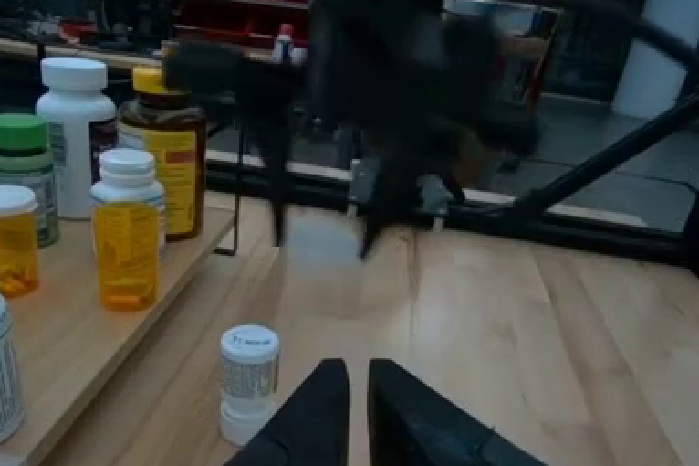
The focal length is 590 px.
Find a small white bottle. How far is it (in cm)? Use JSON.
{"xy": [249, 379], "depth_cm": 34.1}
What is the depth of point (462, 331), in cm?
51.5
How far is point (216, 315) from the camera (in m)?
0.49
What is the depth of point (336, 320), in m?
0.51
